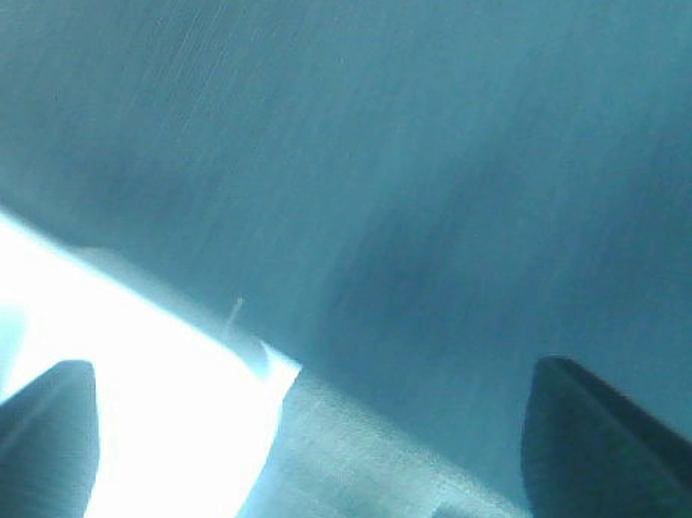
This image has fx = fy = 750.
**Question:** Say how far point [111, 297] is from point [635, 88]. Answer in centimetres. Just the number.
**Answer:** 15.7

**Question:** What's the distance between point [383, 238] and point [508, 336], in centimetres? Just the number.
**Answer:** 4.5

**Question:** What depth would a depth sensor at the camera report for point [248, 302], in centimetres? Just the number.
**Answer:** 21.8

